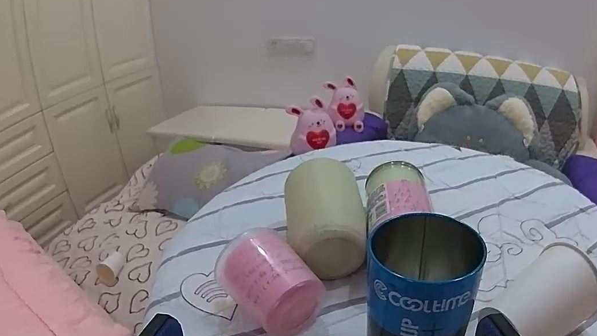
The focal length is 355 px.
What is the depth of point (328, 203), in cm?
30.9
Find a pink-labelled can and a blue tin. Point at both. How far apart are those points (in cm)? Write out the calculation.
Pink-labelled can: pixel (397, 195), depth ≈ 31.3 cm
Blue tin: pixel (421, 302), depth ≈ 16.5 cm
Offset in the image plane ≈ 6.3 cm
Depth offset = 31.3 − 16.5 = 14.8 cm
Straight-line distance = √(offset in the image plane² + depth offset²) = √(6.3² + 14.8²) = 16.1 cm
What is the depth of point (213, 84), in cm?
172.0
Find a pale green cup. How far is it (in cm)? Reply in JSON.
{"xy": [326, 215], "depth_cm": 29.8}
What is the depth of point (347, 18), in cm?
125.5
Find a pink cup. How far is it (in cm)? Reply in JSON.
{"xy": [272, 288], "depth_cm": 24.0}
